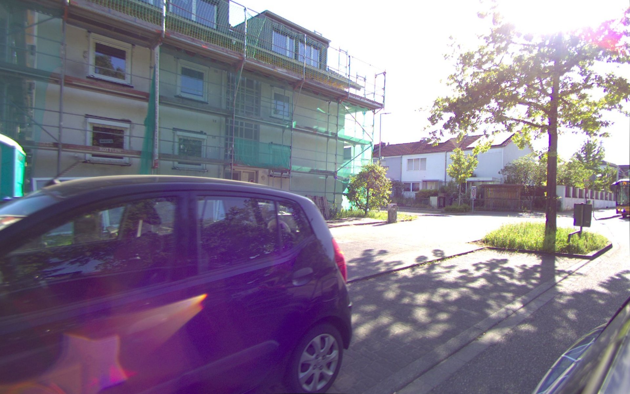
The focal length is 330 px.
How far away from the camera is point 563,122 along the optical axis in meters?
10.4

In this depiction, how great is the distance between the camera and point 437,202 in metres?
31.2

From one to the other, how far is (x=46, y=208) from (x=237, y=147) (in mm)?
12377

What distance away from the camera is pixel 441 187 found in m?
36.0

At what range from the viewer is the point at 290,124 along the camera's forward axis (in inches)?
608

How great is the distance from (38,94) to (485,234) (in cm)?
1398

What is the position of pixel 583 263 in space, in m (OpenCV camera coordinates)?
(5.96, 1.48, 7.13)

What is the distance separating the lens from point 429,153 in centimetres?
3890

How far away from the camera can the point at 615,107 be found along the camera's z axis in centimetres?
1082

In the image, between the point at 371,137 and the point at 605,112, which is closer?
the point at 605,112

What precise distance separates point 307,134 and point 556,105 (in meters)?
10.7

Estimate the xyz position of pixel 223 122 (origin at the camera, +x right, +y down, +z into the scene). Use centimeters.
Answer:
(-379, -297, 1421)

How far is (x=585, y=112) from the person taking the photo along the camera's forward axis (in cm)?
1122

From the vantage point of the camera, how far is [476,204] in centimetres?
2919

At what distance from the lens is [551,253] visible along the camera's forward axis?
26.6ft

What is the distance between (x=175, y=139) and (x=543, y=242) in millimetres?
12615

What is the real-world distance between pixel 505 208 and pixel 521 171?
11.6ft

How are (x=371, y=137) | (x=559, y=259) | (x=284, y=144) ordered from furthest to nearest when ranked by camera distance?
(x=371, y=137), (x=284, y=144), (x=559, y=259)

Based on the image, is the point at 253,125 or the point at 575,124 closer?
the point at 575,124

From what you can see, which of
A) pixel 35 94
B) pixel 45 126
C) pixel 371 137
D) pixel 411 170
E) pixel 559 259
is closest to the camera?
pixel 559 259

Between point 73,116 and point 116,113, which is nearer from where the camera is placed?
point 73,116

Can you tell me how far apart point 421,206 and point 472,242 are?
23319 millimetres

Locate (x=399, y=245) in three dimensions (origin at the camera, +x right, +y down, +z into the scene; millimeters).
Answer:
(2262, 1280, 8300)
